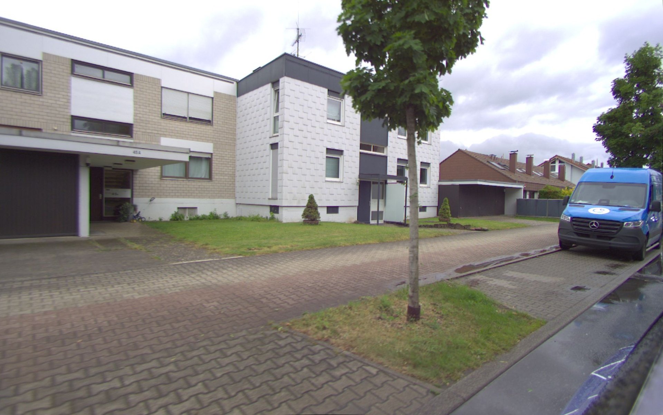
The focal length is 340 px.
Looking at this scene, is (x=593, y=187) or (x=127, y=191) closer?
(x=593, y=187)

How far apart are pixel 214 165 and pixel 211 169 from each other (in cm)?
20

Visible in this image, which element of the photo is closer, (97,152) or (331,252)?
(331,252)

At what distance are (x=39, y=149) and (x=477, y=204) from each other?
23.4 metres

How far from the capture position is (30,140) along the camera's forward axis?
27.2 ft

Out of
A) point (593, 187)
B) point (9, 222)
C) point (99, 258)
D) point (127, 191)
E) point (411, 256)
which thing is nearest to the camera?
point (99, 258)

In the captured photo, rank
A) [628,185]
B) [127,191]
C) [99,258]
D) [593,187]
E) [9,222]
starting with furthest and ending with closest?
[127,191]
[593,187]
[628,185]
[9,222]
[99,258]

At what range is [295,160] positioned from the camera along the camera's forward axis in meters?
15.5

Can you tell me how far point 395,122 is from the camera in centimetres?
427

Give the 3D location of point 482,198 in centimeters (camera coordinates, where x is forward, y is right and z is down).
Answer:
(2430, 1101, -36)

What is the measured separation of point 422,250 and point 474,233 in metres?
5.48

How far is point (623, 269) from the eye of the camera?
7.78 meters

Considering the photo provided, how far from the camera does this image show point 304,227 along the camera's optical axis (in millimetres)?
12506

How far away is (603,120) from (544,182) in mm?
23513

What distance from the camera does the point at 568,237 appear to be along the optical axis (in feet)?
32.8

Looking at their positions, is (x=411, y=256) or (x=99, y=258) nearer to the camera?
(x=99, y=258)

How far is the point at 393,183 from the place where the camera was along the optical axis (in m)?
19.4

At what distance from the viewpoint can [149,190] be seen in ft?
51.7

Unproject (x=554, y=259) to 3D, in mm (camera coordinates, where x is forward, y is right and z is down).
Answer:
(8570, 5683, 1356)

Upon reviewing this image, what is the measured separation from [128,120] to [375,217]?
13.5 m

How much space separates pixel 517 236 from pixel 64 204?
48.5 ft

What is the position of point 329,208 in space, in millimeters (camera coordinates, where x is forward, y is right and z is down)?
(17021, 121, 225)

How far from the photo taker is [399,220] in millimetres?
19354
